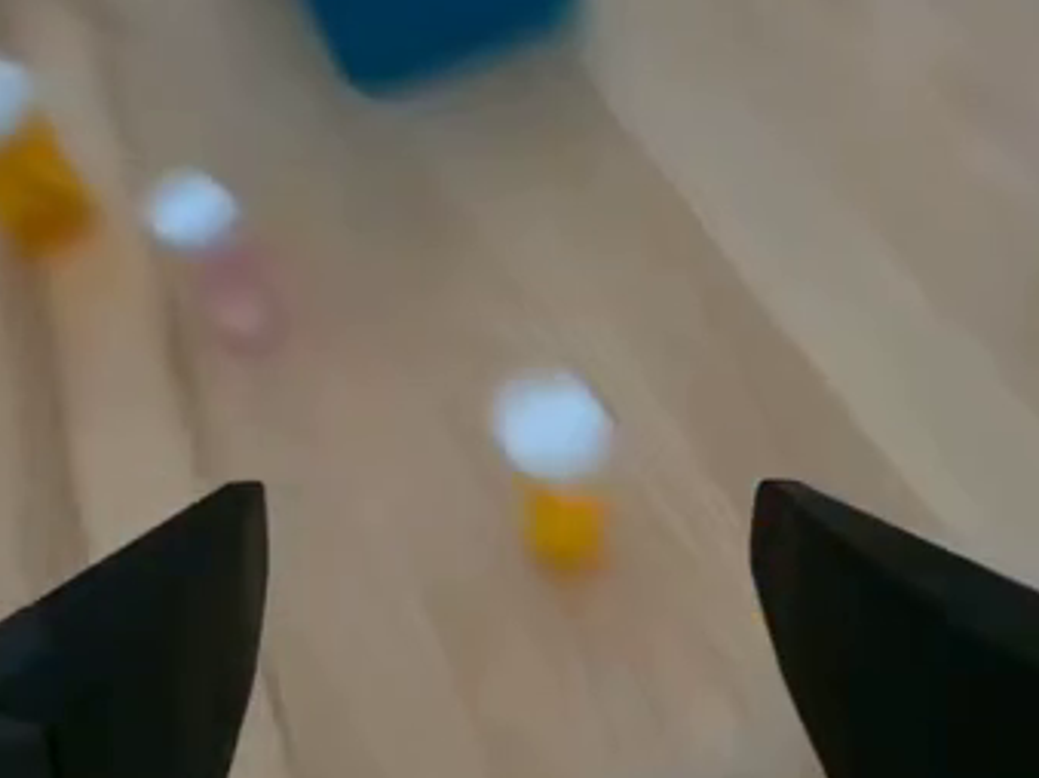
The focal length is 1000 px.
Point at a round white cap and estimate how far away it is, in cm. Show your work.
Location: (194, 206)
Endpoints: (148, 211), (237, 211)
Apparent span = 237 - 148 = 89 px
True span ≈ 2.9 cm
Distance from the camera = focal length × true span / apparent span = 1000 × 2.9 / 89 = 32.6 cm
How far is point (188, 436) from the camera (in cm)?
33.6
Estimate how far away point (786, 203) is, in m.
0.350
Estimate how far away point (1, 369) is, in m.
0.371
